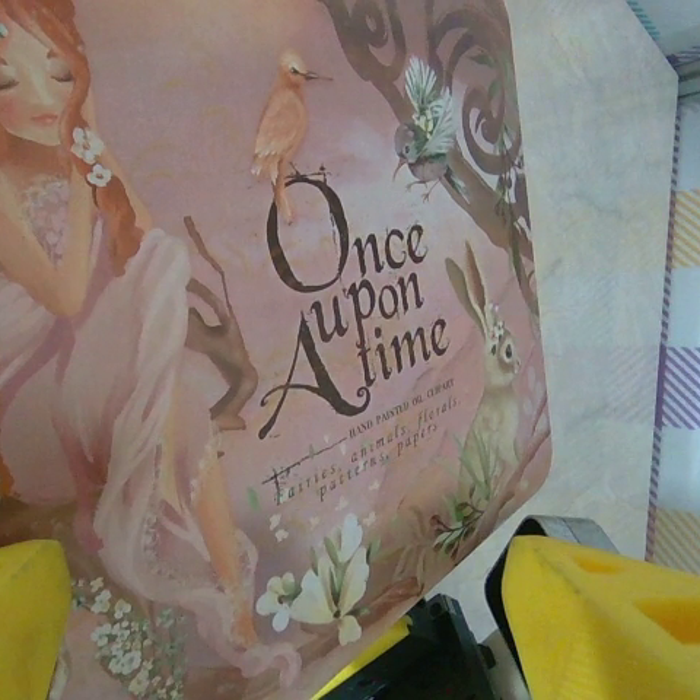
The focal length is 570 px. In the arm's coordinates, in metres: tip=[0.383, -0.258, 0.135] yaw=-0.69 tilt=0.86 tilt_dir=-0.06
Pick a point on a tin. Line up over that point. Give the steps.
Tin: at (260, 292)
Going straight down, the gripper lands at: (190, 531)
Gap right in the image ≈ 0.016 m
Gap up in the image ≈ 0.048 m
Image right, in the arm's axes = (cos(yaw), sin(yaw)) = (cos(-0.69), sin(-0.69)) = (0.771, -0.637)
Image up, in the arm's axes = (-sin(yaw), cos(yaw)) = (0.637, 0.771)
Move = gap right × image right + gap up × image up = 0.016 × (0.771, -0.637) + 0.048 × (0.637, 0.771) = (0.043, 0.027) m
Goal = tip + move = (0.383, -0.258) + (0.043, 0.027) = (0.426, -0.231) m
Length of the move = √(0.043² + 0.027²) = 0.051 m
Lined up to begin with (within 0.02 m)? 0.051 ≥ 0.02, so no
